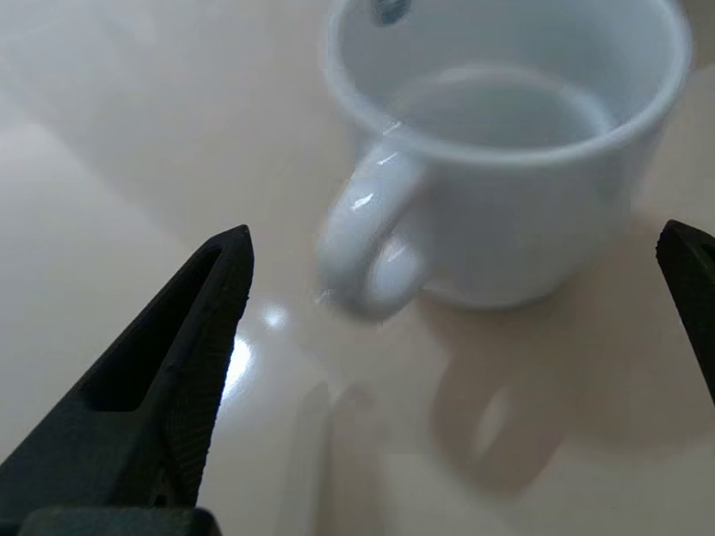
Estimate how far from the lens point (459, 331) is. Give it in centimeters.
About 16.6 cm.
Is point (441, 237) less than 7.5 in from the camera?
Yes.
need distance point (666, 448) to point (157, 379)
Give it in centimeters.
About 12.6 cm.
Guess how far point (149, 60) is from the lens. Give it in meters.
About 0.266 m.
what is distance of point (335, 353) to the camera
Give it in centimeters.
About 16.9 cm.
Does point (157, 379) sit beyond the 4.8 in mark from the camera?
No.
